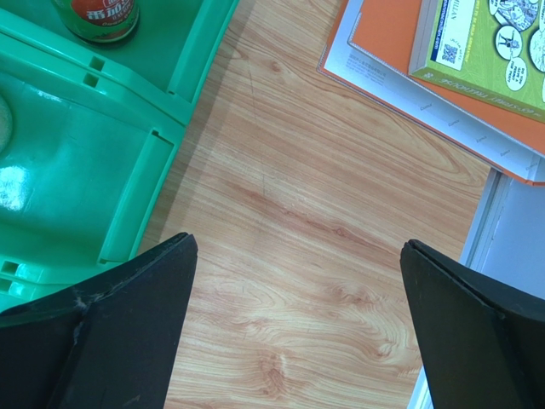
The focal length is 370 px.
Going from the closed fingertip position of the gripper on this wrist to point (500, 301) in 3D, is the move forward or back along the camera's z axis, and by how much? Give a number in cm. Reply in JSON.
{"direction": "back", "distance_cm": 7.1}

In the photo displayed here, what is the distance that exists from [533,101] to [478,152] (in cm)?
9.8

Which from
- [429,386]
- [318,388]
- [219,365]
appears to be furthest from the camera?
[318,388]

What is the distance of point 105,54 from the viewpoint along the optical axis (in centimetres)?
28.3

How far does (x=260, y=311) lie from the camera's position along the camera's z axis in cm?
32.8

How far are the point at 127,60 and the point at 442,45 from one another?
0.784 ft

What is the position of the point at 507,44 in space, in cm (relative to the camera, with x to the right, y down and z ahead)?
(18.9, -12.8, 27.7)

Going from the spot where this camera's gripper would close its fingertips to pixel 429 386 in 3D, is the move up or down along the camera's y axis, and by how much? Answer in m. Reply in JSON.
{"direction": "down", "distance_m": 0.042}

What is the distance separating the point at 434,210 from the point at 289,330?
0.19 m

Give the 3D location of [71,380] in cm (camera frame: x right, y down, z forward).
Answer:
(-3.8, 3.4, 7.3)

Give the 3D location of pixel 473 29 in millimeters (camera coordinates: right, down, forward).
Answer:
(156, -135, 269)

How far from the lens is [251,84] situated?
0.32 meters

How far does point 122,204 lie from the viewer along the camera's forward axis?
0.25 m

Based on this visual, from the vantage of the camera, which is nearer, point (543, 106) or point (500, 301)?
point (500, 301)

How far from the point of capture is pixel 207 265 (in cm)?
31.4

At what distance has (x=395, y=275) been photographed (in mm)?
362

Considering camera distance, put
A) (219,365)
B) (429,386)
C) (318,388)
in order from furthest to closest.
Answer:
1. (318,388)
2. (219,365)
3. (429,386)

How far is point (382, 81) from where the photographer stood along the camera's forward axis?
0.34 m

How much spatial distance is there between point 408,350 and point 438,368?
0.30 metres

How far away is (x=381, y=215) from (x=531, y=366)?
0.30m

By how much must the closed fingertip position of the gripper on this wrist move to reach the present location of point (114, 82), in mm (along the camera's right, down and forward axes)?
(-101, -87, 68)

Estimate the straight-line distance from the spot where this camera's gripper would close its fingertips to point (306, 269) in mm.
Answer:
194

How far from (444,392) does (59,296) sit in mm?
105

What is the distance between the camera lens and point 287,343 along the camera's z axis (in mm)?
335

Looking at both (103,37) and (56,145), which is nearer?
(103,37)

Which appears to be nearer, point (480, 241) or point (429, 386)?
point (429, 386)

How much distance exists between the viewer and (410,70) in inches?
11.13
